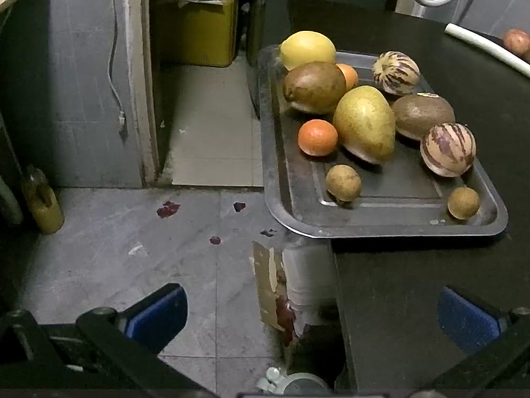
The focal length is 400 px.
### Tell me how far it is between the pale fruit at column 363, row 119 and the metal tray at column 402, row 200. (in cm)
I'd say 7.7cm.

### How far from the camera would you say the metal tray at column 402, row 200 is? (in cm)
The camera is 33.6cm from the metal tray at column 402, row 200.

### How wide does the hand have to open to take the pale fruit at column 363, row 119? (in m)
About 0.052m.

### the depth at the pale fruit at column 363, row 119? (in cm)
Maybe 33.0cm.

